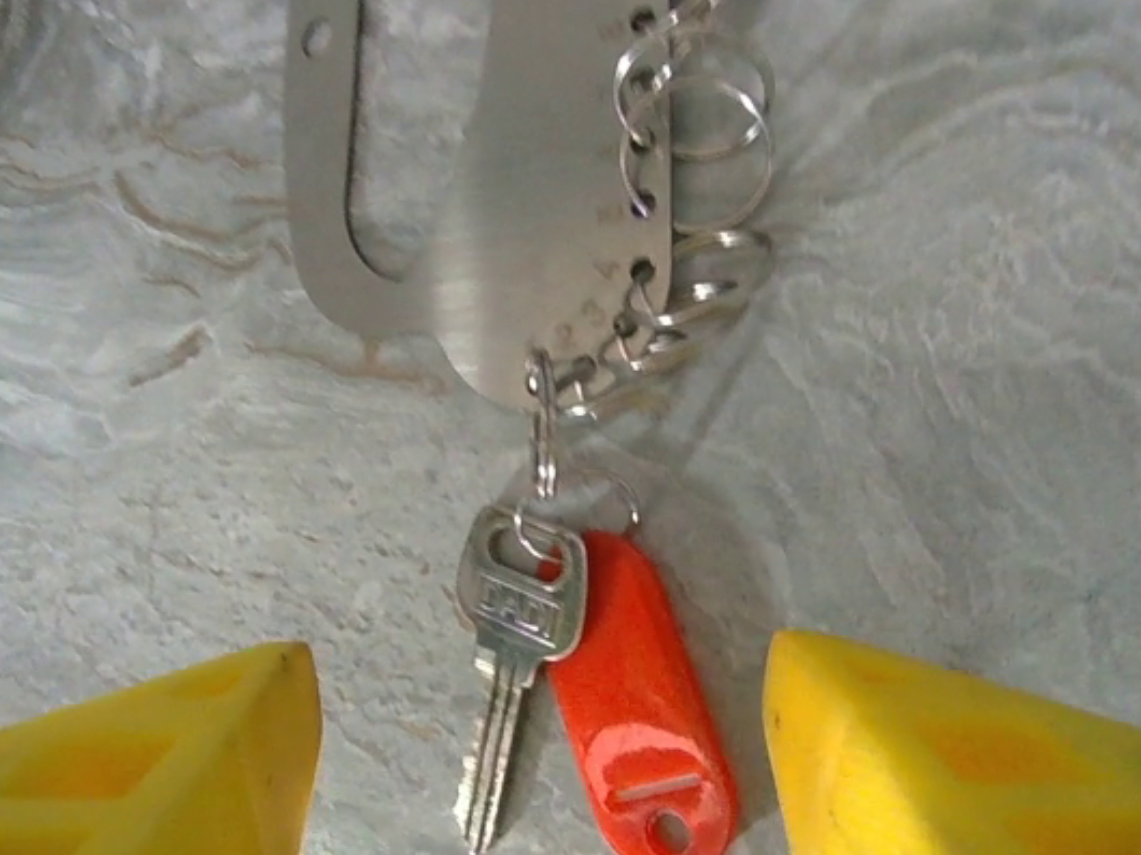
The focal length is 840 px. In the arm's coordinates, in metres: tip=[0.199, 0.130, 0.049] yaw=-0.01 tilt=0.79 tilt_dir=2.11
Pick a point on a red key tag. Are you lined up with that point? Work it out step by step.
Red key tag: pixel (638, 720)
Where the gripper would land if lowered straight down: (638, 646)
Error right in the picture ≈ 0.000 m
Error up in the picture ≈ -0.010 m
Picture right, in the arm's axes = (cos(yaw), sin(yaw)) = (cos(-0.01), sin(-0.01)) = (1.000, -0.010)
Picture up, in the arm's axes = (-sin(yaw), cos(yaw)) = (0.010, 1.000)
Move = error right × picture right + error up × picture up = 0.000 × (1.000, -0.010) + (-0.010) × (0.010, 1.000) = (0.000, -0.010) m
Target = tip + move = (0.199, 0.130) + (0.000, -0.010) = (0.199, 0.120) m
Distance to move = √(0.000² + (-0.010)²) = 0.010 m
Lined up (within 0.02 m)? 0.010 < 0.02, so yes
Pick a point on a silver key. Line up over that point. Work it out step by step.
Silver key: pixel (526, 619)
Where the gripper would land if lowered straight down: (638, 646)
Error right in the picture ≈ -0.018 m
Error up in the picture ≈ 0.004 m
Picture right, in the arm's axes = (cos(yaw), sin(yaw)) = (cos(-0.01), sin(-0.01)) = (1.000, -0.010)
Picture up, in the arm's axes = (-sin(yaw), cos(yaw)) = (0.010, 1.000)
Move = error right × picture right + error up × picture up = -0.018 × (1.000, -0.010) + 0.004 × (0.010, 1.000) = (-0.018, 0.004) m
Target = tip + move = (0.199, 0.130) + (-0.018, 0.004) = (0.181, 0.134) m
Distance to move = √((-0.018)² + 0.004²) = 0.018 m
Lined up before the move (within 0.02 m)? 0.018 < 0.02, so yes
